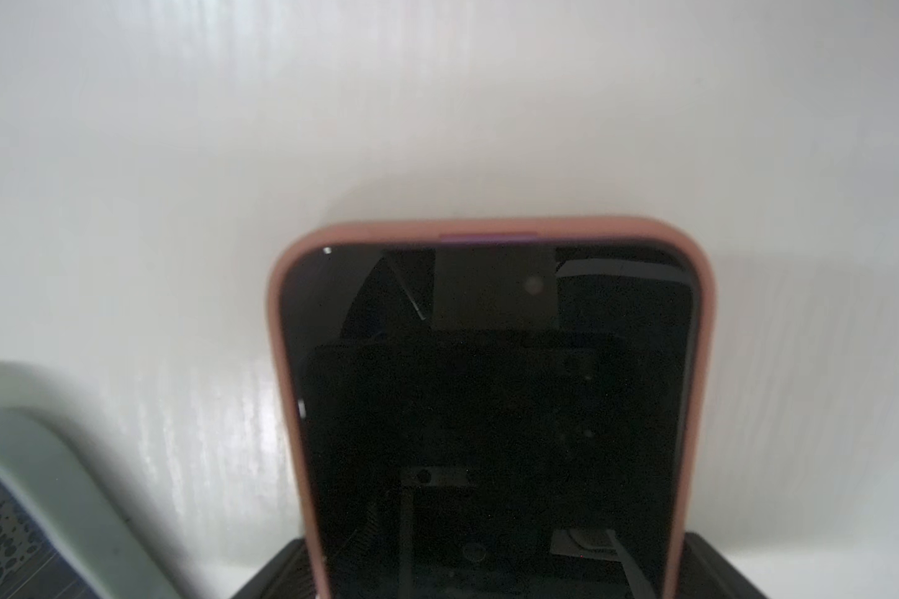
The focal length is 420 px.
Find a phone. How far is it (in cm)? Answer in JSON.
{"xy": [490, 355], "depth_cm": 7.3}
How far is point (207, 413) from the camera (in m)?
0.09
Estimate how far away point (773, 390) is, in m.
0.09
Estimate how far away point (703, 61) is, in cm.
7.0
